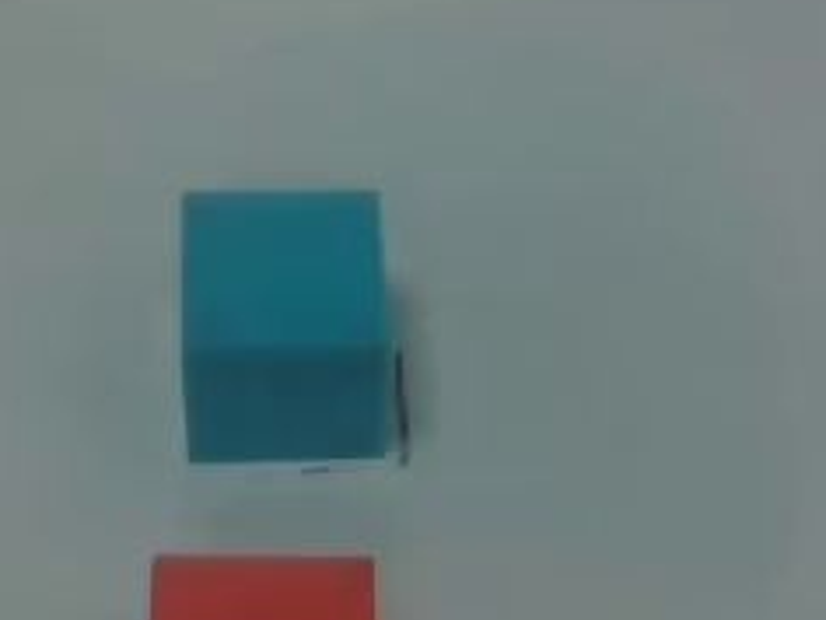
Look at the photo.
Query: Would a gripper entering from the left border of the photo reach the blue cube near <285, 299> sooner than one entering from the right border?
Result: Yes
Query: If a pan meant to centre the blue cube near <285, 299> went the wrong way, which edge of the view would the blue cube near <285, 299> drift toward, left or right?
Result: Left
